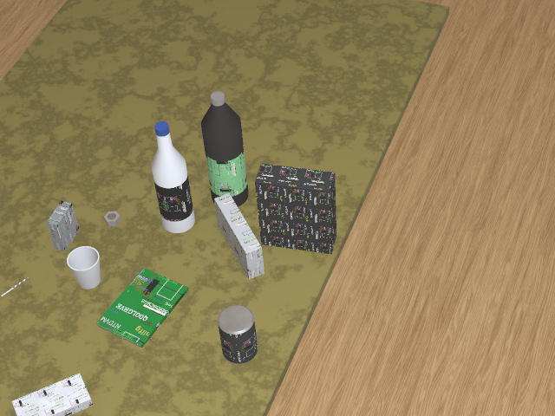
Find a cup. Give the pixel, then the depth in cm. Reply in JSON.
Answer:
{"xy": [85, 266], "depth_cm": 248.0}

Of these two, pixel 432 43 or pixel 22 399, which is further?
pixel 432 43

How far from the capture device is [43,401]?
2239 mm

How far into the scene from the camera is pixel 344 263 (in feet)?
11.944

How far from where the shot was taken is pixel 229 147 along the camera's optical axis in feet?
8.085

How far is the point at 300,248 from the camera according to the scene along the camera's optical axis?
8.204 feet

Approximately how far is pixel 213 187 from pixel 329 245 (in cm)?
31.1

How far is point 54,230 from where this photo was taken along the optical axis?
2.496m

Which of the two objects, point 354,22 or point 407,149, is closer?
point 354,22

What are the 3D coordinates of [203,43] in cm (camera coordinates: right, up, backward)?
(-20.1, 44.5, -302.5)

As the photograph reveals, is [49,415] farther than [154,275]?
No

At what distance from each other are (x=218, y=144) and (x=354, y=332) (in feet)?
3.895

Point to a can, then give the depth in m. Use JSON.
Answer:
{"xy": [238, 334], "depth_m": 2.226}

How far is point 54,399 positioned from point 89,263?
1.161ft

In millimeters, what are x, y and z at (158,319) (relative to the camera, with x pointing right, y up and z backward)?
(-254, -238, -2382)

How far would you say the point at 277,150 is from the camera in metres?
2.728

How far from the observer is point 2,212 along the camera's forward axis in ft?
8.651

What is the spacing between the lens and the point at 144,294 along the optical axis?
2.431m

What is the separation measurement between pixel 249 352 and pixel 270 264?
26.4 cm
